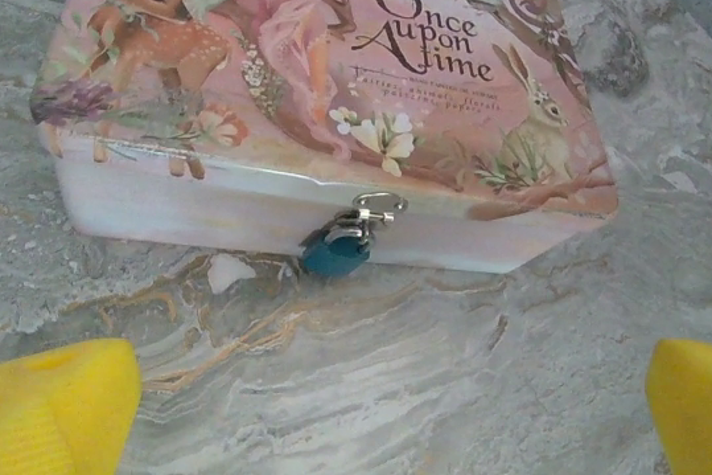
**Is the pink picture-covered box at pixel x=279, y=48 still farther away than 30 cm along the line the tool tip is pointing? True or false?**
False.

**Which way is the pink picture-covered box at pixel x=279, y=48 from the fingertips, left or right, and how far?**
Left 4.6 cm.

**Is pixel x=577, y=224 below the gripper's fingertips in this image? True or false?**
False.

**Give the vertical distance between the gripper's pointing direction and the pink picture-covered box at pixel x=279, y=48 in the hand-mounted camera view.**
Up 2.7 cm.

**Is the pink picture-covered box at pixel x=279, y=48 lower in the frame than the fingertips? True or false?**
False.

